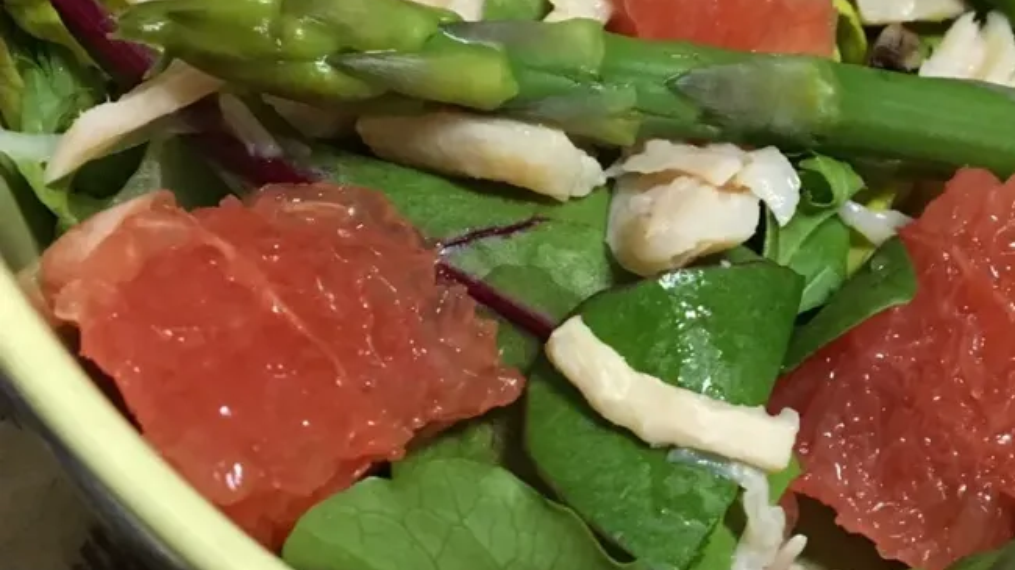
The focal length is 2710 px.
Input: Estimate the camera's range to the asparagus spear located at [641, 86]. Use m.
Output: 0.234 m
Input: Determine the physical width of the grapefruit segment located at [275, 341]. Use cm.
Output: 2.7 cm
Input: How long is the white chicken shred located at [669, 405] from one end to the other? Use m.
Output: 0.022 m
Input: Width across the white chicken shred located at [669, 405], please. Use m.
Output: 0.005 m
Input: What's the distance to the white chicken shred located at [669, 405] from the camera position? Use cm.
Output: 22.1 cm
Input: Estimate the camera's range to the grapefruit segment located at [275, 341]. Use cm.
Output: 21.3 cm
